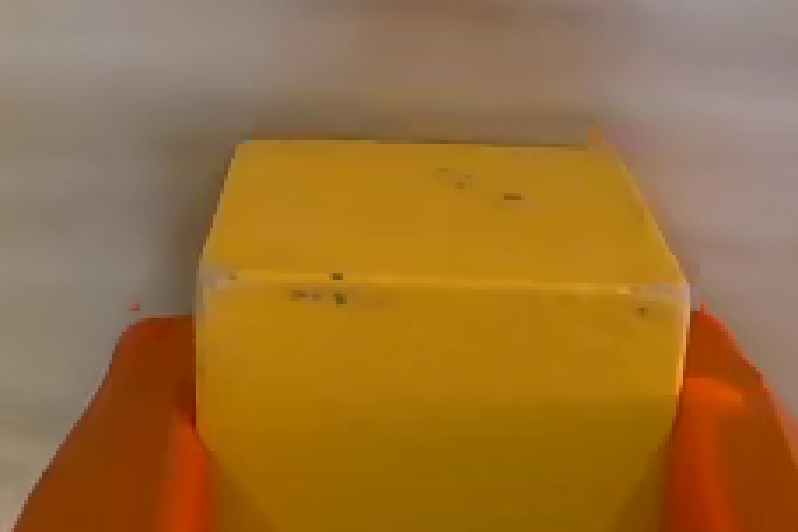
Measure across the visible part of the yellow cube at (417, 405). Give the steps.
Actual size ≈ 4.0 cm
Endpoints: (198, 399), (673, 413)
Size in the image = √((673 − 198)² + (413 − 399)²) = 475 px
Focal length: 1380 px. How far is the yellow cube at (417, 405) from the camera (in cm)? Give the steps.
Depth = focal length × actual size ÷ size in the image = 1380 × 4.0 ÷ 475 = 11.6 cm
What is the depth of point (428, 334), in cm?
11.4
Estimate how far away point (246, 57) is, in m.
0.14
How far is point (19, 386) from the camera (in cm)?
15.9
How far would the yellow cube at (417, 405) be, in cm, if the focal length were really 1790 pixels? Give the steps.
Depth = focal length × actual size ÷ size in the image = 1790 × 4.0 ÷ 475 = 15.1 cm
